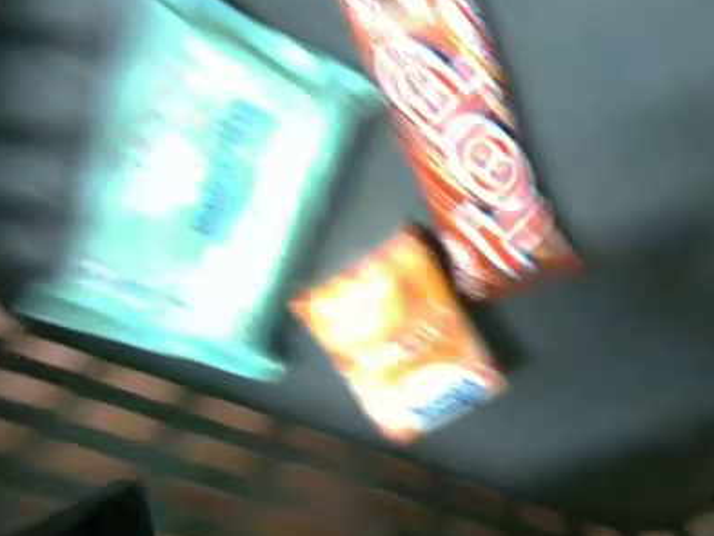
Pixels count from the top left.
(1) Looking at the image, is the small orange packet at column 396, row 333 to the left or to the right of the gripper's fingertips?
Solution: Left
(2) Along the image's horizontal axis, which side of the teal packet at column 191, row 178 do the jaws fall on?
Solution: Right
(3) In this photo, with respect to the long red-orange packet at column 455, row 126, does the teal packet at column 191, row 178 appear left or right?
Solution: Left
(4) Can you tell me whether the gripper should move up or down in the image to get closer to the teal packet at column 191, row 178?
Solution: Up
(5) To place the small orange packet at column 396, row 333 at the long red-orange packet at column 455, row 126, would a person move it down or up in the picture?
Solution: Up
